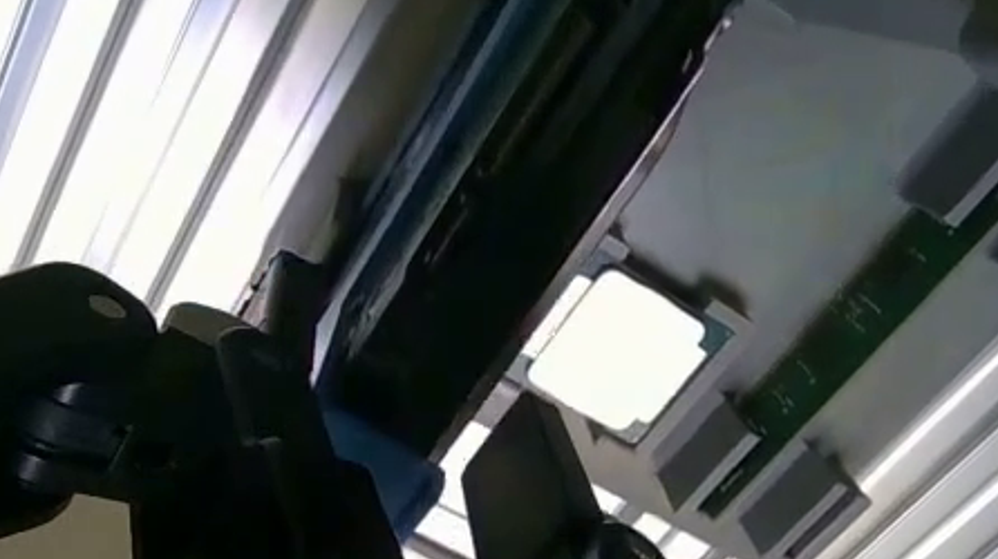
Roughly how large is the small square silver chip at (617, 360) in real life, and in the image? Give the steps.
Actual size: about 4.2 cm
Opposite edges: (583, 414), (660, 295)
Size in pixels = sqrt((660 - 583)^2 + (414 - 295)^2) = 142 px
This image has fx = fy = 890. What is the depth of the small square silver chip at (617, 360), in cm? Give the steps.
Depth = focal length * actual size / size in pixels = 890 * 4.2 / 142 = 26.3 cm
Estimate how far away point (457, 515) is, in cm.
32.0
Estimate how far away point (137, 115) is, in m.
0.254
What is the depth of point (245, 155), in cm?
25.8
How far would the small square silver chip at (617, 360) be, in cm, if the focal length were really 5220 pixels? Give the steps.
Depth = focal length * actual size / size in pixels = 5220 * 4.2 / 142 = 154.4 cm
